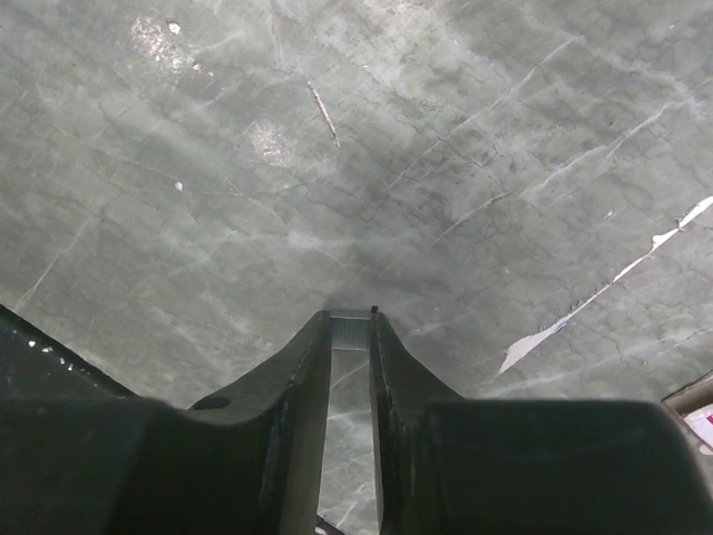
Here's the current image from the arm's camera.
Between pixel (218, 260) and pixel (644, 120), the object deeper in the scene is pixel (218, 260).
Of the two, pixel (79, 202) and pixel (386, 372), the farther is pixel (79, 202).
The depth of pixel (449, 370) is 158mm.
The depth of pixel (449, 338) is 153mm.
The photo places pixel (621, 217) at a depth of 135mm.
